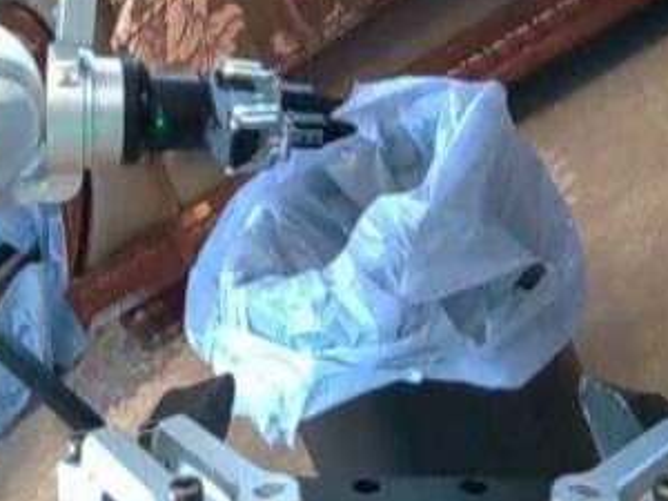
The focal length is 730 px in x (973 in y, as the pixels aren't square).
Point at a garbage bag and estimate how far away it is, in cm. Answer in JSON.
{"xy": [406, 252], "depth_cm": 44.0}
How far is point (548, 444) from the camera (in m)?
0.512
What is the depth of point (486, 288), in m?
0.463
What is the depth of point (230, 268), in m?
0.532
